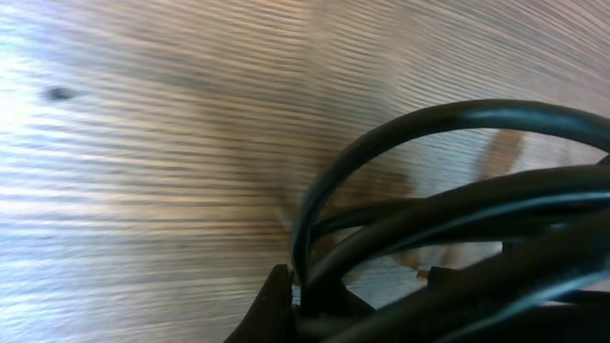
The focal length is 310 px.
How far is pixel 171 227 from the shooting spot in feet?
0.348

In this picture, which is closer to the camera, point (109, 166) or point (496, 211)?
point (496, 211)

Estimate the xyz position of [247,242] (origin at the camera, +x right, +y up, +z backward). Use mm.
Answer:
(-22, -27, -119)

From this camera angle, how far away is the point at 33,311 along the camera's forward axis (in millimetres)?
94

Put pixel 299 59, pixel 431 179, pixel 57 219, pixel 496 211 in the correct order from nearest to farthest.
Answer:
pixel 496 211 → pixel 57 219 → pixel 299 59 → pixel 431 179

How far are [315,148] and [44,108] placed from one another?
87mm

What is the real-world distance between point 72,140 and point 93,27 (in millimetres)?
33

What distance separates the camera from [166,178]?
0.103m

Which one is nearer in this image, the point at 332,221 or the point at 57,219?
the point at 57,219

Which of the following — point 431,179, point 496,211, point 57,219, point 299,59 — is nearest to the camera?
point 496,211

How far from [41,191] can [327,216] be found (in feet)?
0.313

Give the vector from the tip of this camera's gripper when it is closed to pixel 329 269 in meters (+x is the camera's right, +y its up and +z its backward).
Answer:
(0.008, 0.007, 0.009)

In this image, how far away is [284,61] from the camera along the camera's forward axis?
4.39 inches

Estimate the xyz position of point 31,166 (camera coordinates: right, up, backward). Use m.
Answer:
(-0.078, 0.002, -0.087)

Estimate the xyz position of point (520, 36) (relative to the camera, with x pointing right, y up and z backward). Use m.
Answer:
(0.113, 0.071, -0.161)

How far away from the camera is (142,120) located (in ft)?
0.317

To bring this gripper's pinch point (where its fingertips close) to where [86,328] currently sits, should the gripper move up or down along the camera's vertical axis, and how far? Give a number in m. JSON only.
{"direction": "down", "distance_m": 0.018}

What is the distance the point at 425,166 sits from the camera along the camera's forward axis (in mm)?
150

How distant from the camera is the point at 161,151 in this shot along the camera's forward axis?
0.100 m

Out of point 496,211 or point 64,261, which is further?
point 64,261

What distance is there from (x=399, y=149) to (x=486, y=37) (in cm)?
7.3

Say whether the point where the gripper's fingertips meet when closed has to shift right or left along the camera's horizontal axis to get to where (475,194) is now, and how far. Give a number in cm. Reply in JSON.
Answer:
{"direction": "right", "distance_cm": 4.0}

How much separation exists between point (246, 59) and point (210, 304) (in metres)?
0.091

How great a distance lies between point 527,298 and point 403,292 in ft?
0.396

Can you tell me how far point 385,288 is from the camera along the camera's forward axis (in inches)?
6.07

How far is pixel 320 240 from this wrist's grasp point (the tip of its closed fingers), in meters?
0.033

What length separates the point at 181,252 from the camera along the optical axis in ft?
0.359
